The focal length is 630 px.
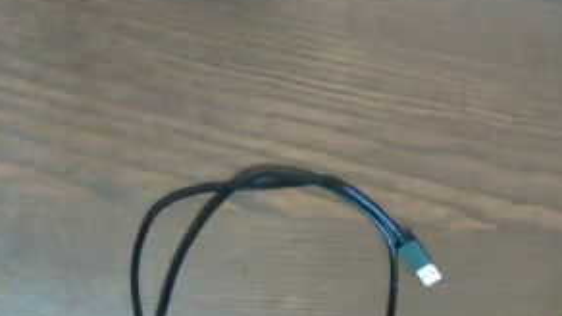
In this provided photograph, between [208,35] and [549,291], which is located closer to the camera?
[208,35]

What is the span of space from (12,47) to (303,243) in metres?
0.212

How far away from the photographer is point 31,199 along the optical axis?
34.7 centimetres

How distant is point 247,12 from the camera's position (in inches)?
16.22

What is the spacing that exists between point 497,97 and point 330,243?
0.183m

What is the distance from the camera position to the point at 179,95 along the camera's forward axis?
387 millimetres

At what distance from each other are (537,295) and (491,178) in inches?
3.70

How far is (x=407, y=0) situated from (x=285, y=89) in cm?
12.5

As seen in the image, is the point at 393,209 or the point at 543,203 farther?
the point at 543,203

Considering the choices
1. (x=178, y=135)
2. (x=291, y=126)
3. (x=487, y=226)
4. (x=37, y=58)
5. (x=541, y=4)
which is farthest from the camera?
(x=541, y=4)

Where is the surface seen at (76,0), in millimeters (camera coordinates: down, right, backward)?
(-94, -123, -370)

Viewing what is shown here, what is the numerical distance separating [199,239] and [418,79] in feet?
0.653

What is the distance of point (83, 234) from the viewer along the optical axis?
1.167 feet

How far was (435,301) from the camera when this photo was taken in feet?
1.438

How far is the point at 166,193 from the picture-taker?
0.377 meters

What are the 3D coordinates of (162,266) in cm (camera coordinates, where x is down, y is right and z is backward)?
(6.4, -7.0, -37.0)

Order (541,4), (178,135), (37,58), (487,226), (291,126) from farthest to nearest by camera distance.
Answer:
(541,4), (487,226), (291,126), (178,135), (37,58)

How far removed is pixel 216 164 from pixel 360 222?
107 millimetres

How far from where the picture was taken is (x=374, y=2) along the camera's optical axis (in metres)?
0.451

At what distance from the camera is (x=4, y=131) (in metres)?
0.346

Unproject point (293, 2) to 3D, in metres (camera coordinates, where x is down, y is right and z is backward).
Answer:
(-0.107, 0.008, -0.426)

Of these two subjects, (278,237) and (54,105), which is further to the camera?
(278,237)

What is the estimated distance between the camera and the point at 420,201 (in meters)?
0.444
